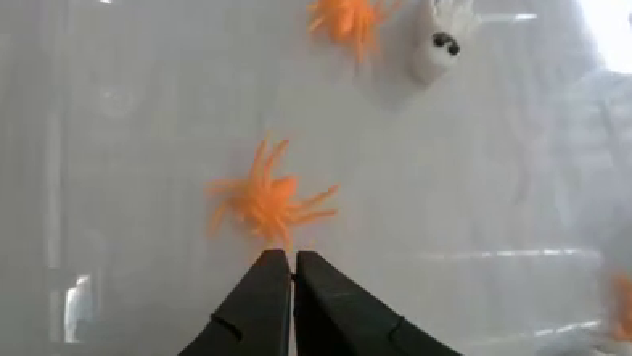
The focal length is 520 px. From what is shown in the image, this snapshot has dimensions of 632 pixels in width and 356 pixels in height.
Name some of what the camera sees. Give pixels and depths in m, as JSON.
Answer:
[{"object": "orange spider", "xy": [275, 232], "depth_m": 0.134}]

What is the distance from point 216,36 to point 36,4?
0.160 feet

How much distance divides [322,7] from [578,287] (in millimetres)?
111

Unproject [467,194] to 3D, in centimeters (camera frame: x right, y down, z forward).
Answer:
(4.3, 0.5, 15.7)

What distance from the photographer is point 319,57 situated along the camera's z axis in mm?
156

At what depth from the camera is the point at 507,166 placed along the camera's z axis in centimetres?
16.5

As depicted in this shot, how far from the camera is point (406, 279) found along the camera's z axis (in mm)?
142

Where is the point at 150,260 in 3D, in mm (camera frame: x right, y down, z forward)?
(-40, 20, 121)

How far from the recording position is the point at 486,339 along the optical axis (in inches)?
5.67

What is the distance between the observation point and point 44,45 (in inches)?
5.08

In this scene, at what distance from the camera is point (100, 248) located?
4.65 inches

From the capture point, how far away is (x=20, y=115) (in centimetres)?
12.1

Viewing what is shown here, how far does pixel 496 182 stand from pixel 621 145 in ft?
0.172

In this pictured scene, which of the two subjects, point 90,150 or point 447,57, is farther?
point 447,57

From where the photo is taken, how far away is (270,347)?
0.216 feet

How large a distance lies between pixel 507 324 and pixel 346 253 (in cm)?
4.9

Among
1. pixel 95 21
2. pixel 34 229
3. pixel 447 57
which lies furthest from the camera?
pixel 447 57

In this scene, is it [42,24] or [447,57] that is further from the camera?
[447,57]
